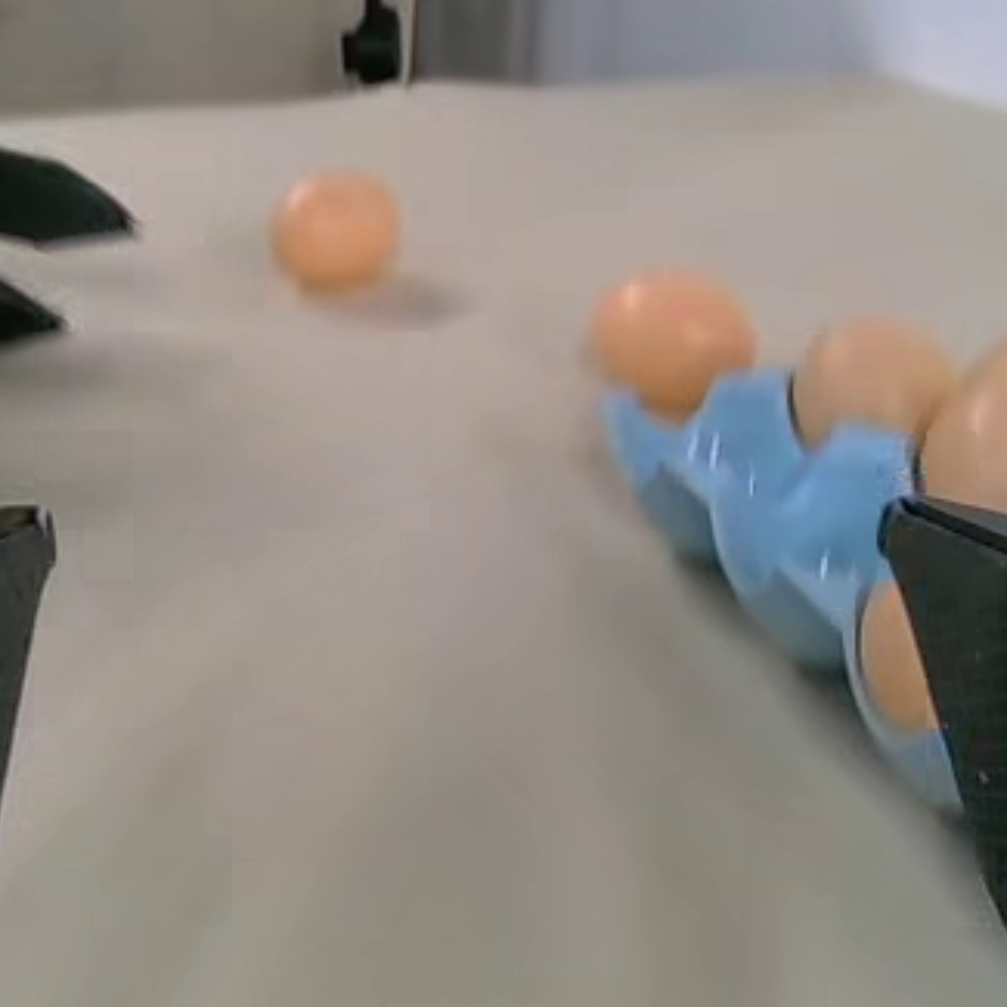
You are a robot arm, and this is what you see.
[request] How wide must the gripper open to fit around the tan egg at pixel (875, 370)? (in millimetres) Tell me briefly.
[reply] I'd say 37 mm.
